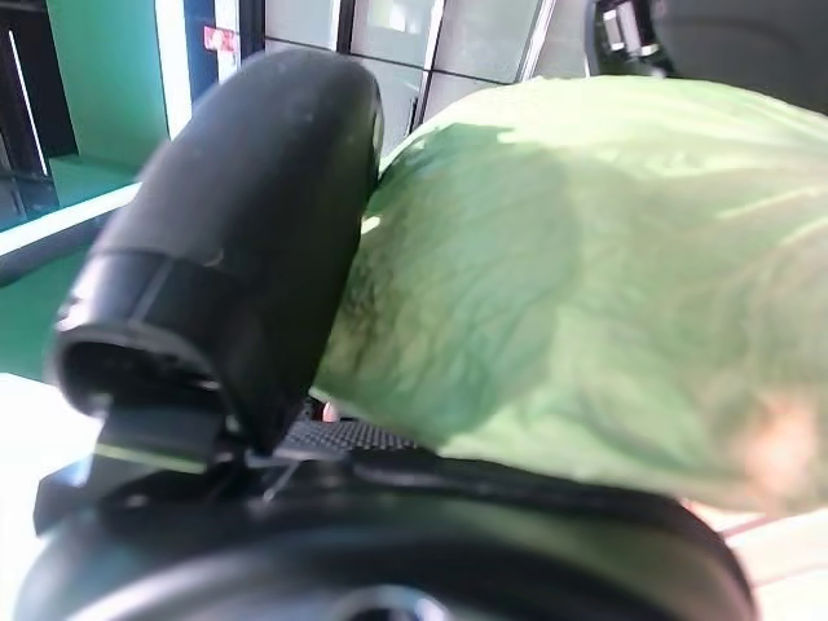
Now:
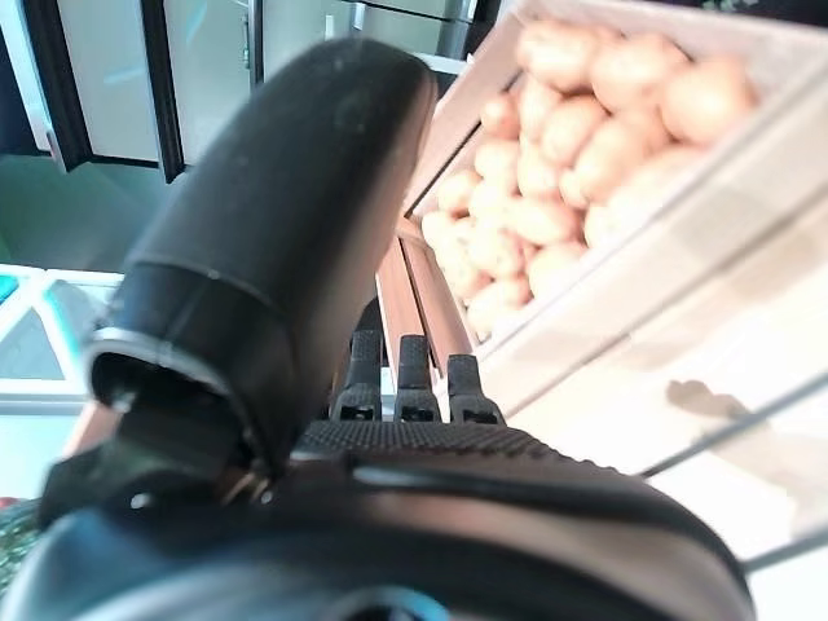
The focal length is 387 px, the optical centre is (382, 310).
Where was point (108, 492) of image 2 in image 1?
on the gripper
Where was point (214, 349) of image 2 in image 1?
on the gripper
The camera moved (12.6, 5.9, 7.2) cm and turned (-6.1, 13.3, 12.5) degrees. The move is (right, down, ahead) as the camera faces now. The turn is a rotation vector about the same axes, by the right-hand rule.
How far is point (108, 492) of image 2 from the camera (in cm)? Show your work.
In image 1: it moves with the camera, so can't triangulate
Estimated depth ≈ 5.1 cm
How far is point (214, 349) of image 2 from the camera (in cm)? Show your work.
In image 1: it moves with the camera, so can't triangulate
Estimated depth ≈ 4.9 cm
